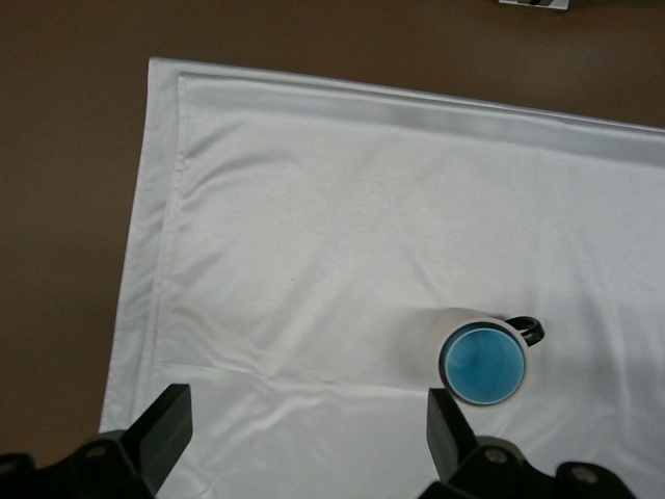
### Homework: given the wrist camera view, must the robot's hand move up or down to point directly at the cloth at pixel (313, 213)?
up

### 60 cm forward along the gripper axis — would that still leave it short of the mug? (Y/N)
N

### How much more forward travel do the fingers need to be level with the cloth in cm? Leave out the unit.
32.9

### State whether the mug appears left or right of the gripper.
right

